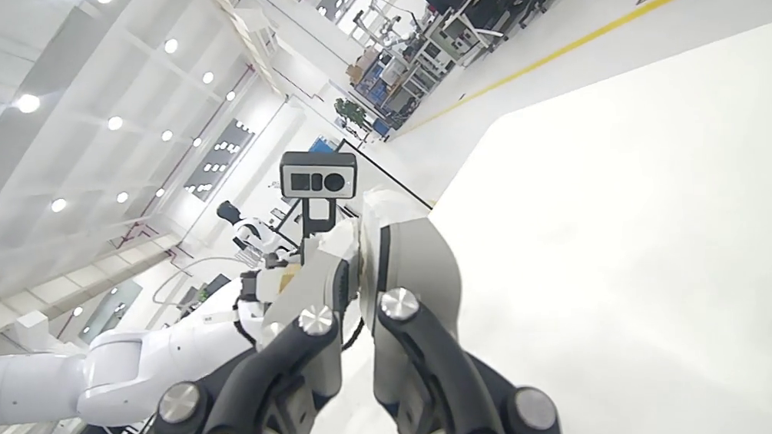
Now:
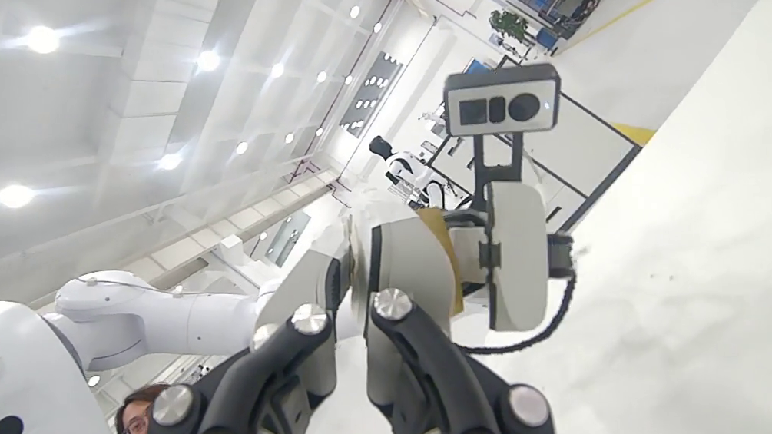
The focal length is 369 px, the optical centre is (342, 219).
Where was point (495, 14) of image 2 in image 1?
[339, 101]
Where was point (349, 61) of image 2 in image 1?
[198, 123]
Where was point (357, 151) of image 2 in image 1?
[203, 215]
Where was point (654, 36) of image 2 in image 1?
[454, 135]
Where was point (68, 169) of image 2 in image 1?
out of view
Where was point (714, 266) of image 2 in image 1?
hidden
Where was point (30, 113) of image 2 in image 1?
out of view
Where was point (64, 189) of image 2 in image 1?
out of view
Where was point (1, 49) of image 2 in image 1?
out of view
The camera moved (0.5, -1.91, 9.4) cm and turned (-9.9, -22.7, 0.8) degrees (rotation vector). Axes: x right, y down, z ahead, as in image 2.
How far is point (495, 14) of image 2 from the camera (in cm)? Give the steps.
Match in image 1: (339, 101)
Lens distortion: small
Without the rotation = (339, 101) rotated by (9.9, 22.7, -0.8) degrees = (497, 10)
Shift in y = 10 − 14 = -4 px, too small to triangulate
Depth by eye ≈ 568.9 cm
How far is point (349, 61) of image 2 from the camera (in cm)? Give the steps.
Match in image 1: (198, 123)
Lens distortion: small
Without the rotation = (198, 123) rotated by (9.9, 22.7, -0.8) degrees = (346, 61)
Shift in x = 346 − 349 = -3 px, too small to triangulate
Depth by eye ≈ 623.0 cm
